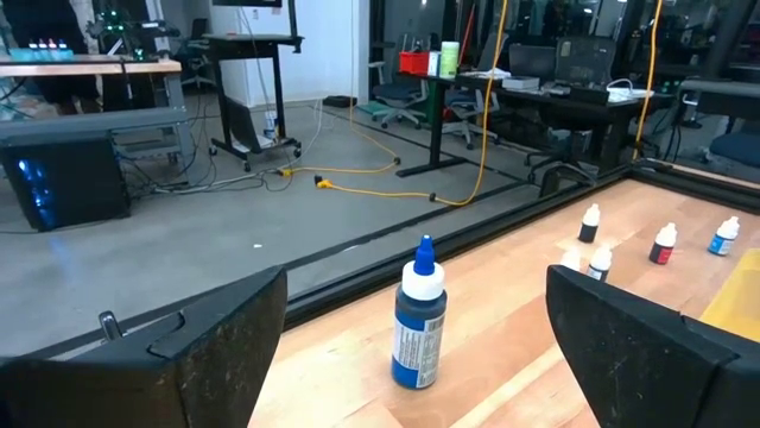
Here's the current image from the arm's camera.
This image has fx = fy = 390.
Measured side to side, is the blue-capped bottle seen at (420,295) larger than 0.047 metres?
no
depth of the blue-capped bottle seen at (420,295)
0.244 metres or so.
